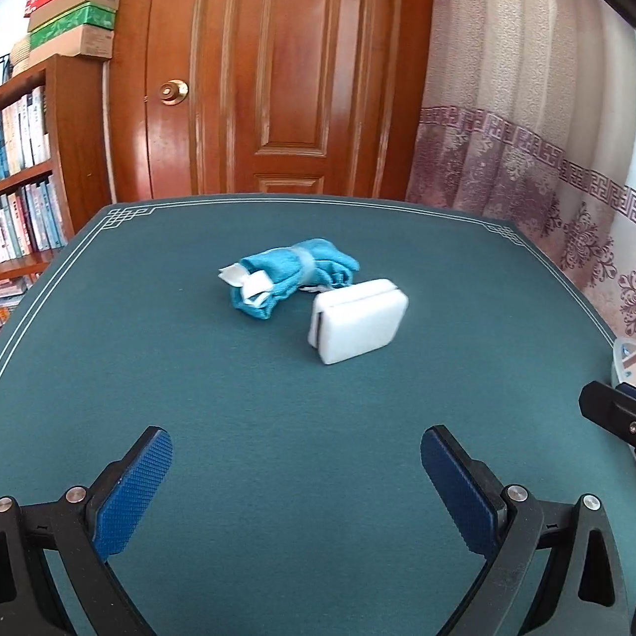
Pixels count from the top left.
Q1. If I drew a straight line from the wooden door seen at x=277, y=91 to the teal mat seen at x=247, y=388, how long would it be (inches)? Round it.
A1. 30 inches

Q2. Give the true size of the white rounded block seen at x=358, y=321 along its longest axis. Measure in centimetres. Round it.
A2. 7 centimetres

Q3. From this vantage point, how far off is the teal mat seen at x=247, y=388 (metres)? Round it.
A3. 0.19 metres

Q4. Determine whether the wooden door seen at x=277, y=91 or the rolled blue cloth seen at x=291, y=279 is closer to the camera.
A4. the rolled blue cloth

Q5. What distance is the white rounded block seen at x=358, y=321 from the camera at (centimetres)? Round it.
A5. 19 centimetres

